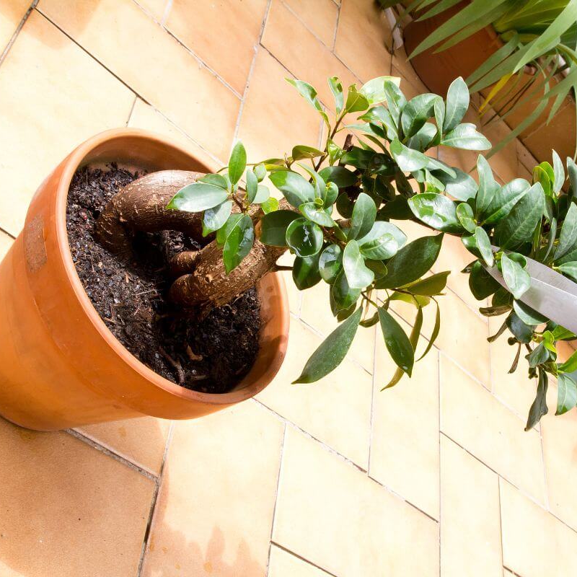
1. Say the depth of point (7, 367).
Roughly 0.637 m.
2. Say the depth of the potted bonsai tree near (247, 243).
Roughly 0.594 m.
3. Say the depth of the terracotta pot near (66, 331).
Roughly 0.590 m.
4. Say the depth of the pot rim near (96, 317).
Roughly 0.581 m.
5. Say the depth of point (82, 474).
Roughly 0.705 m.
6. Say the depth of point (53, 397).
Roughly 0.630 m.
